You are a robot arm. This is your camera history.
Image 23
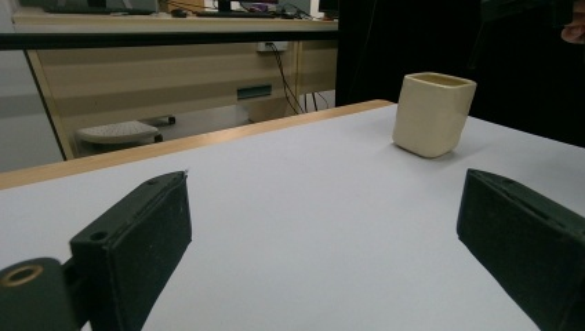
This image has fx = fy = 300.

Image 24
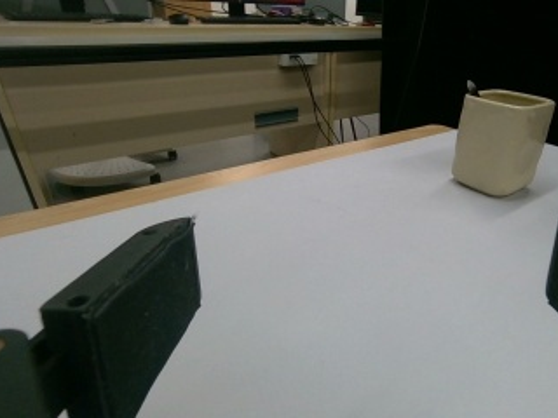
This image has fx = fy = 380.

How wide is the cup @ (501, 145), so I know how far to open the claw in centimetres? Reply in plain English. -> The width of the cup @ (501, 145) is 9.8 centimeters.
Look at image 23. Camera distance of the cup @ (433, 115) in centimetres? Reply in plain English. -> The picture puts the cup @ (433, 115) at a depth of 40.8 centimeters.
